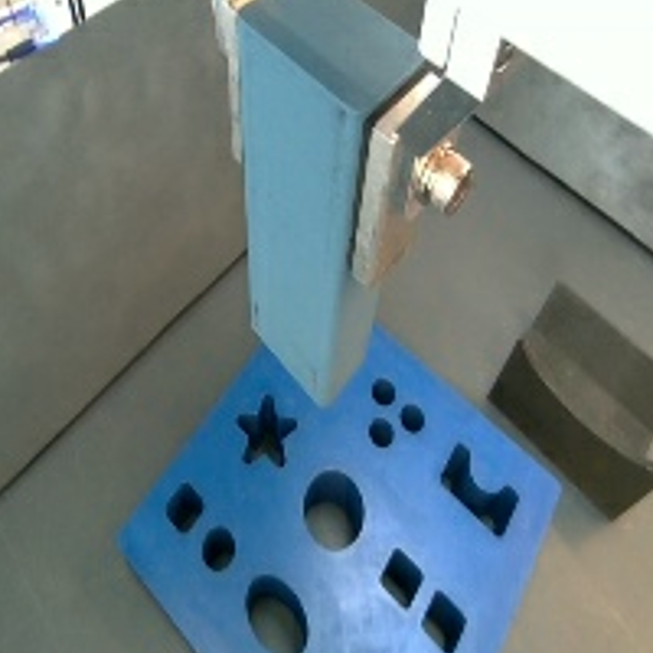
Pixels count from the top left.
> What distance separates the small dark notched block near (589, 393) from the camera?
47.6 cm
> Say the depth of point (399, 44).
12.7 cm
> What is the true 3D distance from point (230, 426) to point (589, 406)?
31.5 cm
> Length of the straight line joining point (399, 44) and the small dark notched block near (589, 393)?
42.1 cm
